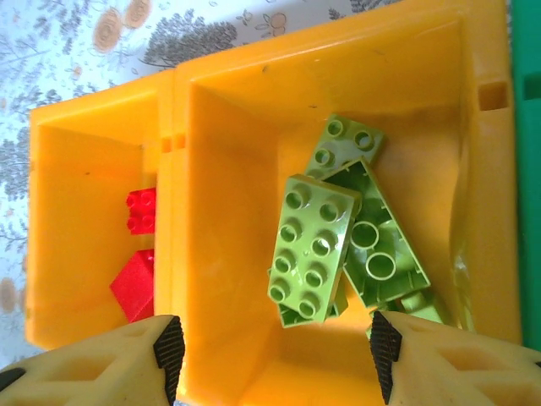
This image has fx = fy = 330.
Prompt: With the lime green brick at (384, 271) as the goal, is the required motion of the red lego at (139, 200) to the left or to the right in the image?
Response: Right.

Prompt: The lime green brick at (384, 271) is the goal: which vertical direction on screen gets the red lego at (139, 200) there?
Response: Down.

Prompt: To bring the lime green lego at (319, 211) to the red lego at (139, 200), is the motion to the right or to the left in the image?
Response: Left.

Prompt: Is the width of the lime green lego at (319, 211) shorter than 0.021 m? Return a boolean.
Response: False

